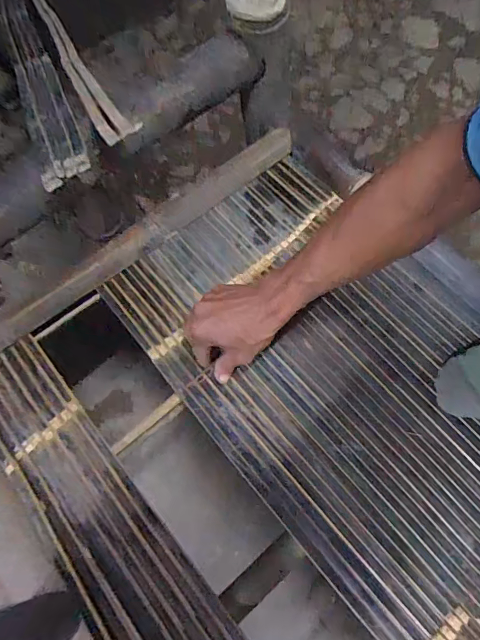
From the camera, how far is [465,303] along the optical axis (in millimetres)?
531

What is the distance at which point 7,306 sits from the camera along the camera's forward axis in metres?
0.627

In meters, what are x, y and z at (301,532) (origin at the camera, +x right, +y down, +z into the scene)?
(0.072, 0.247, 0.447)

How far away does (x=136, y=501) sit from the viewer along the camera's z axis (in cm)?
50.9

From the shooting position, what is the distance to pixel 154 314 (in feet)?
2.037

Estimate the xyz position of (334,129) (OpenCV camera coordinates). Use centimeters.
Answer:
(26.4, -48.4, 114.0)

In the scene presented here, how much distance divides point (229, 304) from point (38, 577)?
0.364m

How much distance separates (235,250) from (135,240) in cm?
14.4

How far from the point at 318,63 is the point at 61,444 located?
115.8cm

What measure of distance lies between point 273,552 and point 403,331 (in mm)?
333

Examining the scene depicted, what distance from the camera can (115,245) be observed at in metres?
0.666

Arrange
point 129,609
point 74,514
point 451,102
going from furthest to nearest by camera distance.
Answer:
point 451,102, point 74,514, point 129,609

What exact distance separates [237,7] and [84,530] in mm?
669

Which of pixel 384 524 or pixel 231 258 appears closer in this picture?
pixel 384 524

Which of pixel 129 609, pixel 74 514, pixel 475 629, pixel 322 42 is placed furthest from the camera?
pixel 322 42

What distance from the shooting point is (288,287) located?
443 millimetres

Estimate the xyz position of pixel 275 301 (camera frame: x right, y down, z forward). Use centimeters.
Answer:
(4.4, -1.5, 45.3)

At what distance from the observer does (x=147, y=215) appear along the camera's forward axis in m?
0.672

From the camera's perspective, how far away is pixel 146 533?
1.594 ft

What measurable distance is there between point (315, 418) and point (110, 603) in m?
0.298

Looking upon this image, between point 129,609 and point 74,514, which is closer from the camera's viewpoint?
point 129,609

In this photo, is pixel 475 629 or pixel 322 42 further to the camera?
pixel 322 42

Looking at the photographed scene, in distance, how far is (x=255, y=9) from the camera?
600 millimetres
